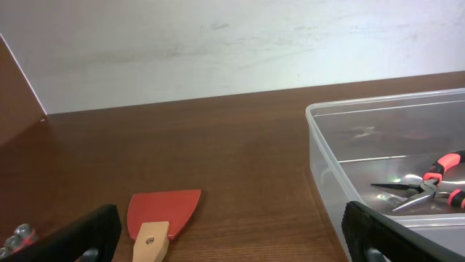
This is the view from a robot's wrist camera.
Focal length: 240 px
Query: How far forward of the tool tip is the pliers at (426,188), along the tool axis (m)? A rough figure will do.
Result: 0.15
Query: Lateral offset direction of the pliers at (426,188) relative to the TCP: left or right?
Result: right
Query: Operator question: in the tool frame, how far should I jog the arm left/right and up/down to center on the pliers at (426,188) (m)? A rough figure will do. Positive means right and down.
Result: [0.23, 0.11]
